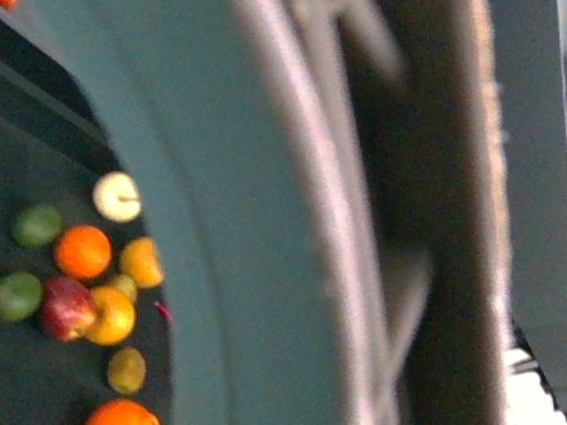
Checking: how far is the point at column 91, row 244 from my camera right now? (Unit: millimetres)
=> Approx. 825 mm.
Checking: how far is the point at column 62, row 350 from my camera right now? (Unit: millimetres)
=> Approx. 788 mm.
Checking: how far is the point at column 53, row 333 from my camera right now? (Unit: millimetres)
=> Approx. 746 mm.
Checking: how far is the point at column 126, row 316 from my camera right now? (Unit: millimetres)
=> Approx. 847 mm.
How long would a straight line from the point at column 53, row 333 to the point at column 126, row 316 be? (Unit: millimetres)
=> Approx. 122 mm.
Can you estimate how far the point at column 91, row 244 is from the point at column 62, row 350? (Unit: millimetres)
=> Approx. 147 mm.
